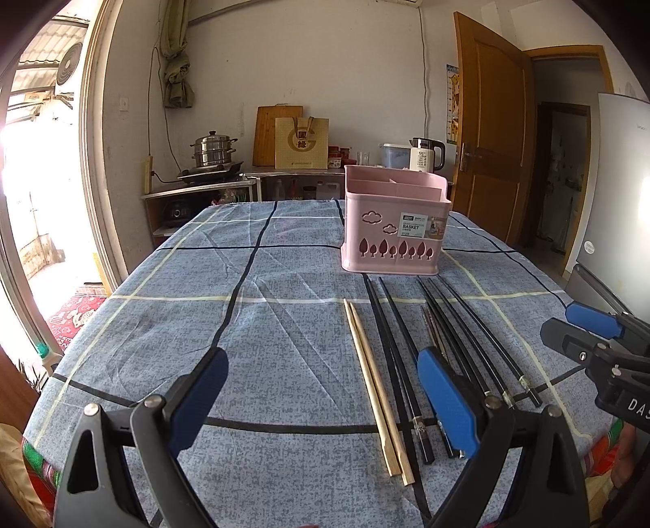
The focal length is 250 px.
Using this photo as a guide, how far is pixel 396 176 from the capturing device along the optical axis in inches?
14.31

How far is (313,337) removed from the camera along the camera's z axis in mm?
234

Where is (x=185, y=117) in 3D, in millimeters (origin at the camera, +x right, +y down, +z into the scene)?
(-975, -1161, 1312)

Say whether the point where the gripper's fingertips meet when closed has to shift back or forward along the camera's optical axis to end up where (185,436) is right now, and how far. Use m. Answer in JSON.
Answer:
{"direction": "back", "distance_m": 0.070}

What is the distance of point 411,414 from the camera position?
160 millimetres

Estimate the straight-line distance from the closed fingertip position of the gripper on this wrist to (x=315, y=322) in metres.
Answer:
0.122

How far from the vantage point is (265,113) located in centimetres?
137.3

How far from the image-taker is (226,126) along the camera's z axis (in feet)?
4.617

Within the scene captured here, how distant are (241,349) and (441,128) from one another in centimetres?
197.0

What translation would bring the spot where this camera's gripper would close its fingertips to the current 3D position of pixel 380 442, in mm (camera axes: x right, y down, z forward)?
(41, 76, 10)

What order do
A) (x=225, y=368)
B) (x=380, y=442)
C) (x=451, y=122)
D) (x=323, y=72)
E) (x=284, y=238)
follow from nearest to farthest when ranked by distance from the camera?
1. (x=225, y=368)
2. (x=380, y=442)
3. (x=284, y=238)
4. (x=323, y=72)
5. (x=451, y=122)

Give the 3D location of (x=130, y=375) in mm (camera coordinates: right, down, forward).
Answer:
(-176, 88, 168)

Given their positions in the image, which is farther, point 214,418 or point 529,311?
point 529,311

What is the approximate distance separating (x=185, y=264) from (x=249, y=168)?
1.381 meters

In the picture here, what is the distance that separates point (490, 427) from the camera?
52 millimetres

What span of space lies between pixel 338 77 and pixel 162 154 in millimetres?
1277

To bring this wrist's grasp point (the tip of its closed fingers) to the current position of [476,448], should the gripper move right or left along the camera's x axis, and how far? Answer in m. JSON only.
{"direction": "right", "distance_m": 0.044}

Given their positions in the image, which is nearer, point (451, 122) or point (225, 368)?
point (225, 368)

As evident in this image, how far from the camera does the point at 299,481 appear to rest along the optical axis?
0.116m

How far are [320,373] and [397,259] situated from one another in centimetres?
20.6

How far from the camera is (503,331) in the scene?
229 mm

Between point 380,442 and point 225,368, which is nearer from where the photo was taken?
point 225,368

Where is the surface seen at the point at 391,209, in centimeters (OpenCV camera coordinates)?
(8.9, -8.9, 30.2)

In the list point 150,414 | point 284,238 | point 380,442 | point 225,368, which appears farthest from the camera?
point 284,238

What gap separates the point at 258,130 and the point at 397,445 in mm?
1756

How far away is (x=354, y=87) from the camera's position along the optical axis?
1.318m

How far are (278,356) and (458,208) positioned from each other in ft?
4.973
